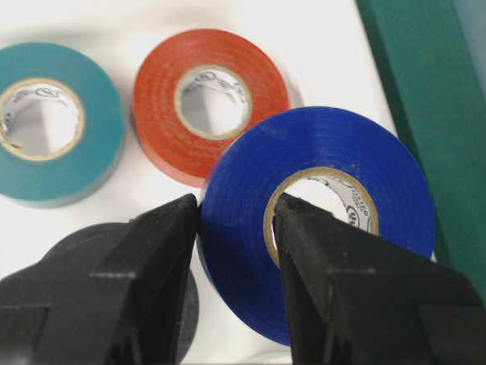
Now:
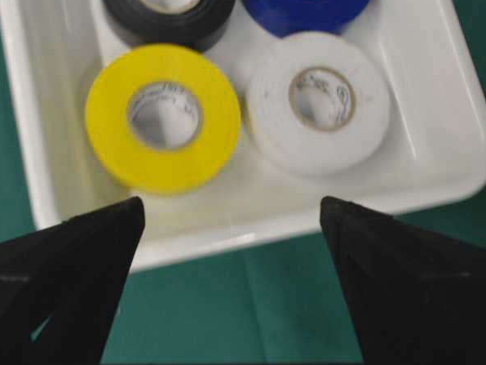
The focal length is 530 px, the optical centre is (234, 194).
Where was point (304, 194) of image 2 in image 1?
out of view
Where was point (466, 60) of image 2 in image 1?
out of view
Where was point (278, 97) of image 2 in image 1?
out of view
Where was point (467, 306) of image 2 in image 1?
on the gripper
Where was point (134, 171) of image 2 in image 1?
out of view
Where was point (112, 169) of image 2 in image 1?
out of view
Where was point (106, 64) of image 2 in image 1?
out of view
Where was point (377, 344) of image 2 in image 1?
on the gripper
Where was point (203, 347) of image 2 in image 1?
out of view
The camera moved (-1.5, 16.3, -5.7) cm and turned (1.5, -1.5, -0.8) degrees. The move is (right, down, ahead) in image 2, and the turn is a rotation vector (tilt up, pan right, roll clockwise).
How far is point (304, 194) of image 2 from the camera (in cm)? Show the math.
Match in image 1: out of view, so can't triangulate
Depth ≈ 28.2 cm
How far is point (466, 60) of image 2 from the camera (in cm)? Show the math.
Match in image 1: out of view, so can't triangulate
Depth ≈ 27.2 cm
